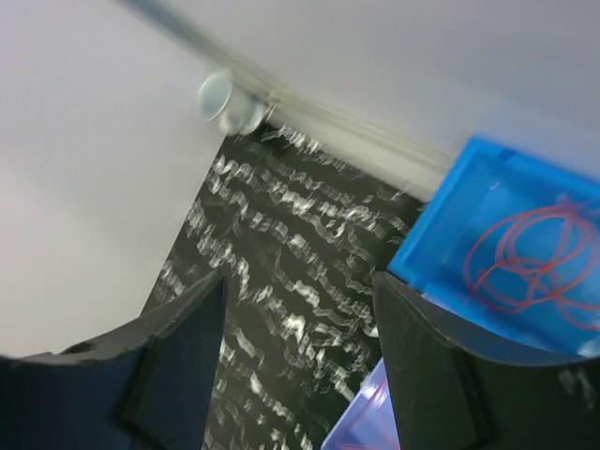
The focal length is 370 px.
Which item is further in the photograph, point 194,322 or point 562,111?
point 562,111

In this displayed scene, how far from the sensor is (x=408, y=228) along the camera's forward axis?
0.488 meters

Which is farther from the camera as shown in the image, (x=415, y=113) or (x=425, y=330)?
(x=415, y=113)

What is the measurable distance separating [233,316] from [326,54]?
46.0 cm

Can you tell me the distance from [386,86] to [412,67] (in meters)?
0.071

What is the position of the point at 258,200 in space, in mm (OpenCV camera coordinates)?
(-81, -51, 656)

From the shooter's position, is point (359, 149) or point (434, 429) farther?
point (359, 149)

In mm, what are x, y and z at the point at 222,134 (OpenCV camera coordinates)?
(-162, -189, 734)

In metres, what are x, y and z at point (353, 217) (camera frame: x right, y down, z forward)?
(0.073, -0.016, 0.538)

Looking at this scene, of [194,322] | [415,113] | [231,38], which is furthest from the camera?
[231,38]

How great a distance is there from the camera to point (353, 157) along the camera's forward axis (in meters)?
0.555

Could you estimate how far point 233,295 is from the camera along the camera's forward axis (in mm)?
652

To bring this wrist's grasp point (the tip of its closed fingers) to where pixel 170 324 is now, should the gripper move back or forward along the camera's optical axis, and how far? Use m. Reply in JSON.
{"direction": "back", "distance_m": 0.061}

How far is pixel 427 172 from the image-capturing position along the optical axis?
0.493 m

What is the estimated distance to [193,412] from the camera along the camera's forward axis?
0.334 ft

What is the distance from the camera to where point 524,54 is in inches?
7.26

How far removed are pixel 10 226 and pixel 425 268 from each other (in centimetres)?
59.9

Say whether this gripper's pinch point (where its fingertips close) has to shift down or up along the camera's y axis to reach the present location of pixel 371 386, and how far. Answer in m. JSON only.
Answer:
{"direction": "down", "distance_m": 0.168}

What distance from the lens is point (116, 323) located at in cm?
78.1

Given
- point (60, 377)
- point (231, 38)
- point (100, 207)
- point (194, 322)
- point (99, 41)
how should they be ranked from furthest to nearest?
point (100, 207) → point (99, 41) → point (231, 38) → point (194, 322) → point (60, 377)

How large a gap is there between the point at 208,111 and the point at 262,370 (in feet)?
1.476

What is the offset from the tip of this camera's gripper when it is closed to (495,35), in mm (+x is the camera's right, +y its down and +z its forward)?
(97, -116, 32)

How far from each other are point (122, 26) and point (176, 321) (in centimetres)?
58.6

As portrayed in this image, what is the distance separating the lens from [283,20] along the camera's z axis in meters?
0.318

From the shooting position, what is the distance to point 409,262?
376mm

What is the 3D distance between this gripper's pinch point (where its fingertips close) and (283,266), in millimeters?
453

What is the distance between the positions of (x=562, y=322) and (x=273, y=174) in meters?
0.461
